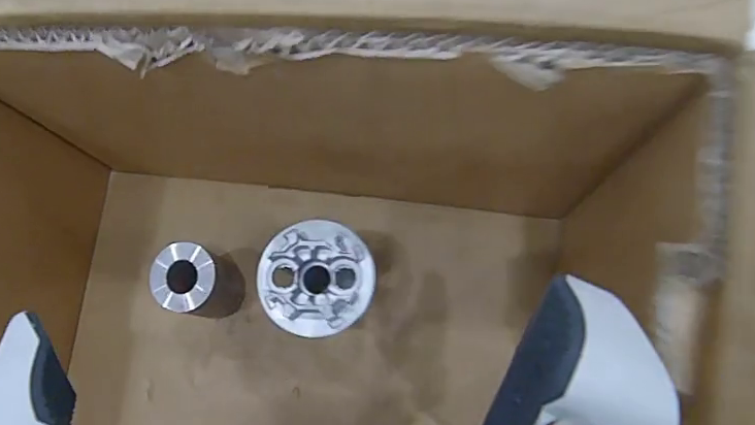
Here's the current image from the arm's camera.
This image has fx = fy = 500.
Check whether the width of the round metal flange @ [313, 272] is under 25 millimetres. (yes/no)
no
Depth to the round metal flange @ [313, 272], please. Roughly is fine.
I'd estimate 247 millimetres.
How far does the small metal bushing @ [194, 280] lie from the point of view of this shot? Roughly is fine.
Estimated at 279 millimetres.
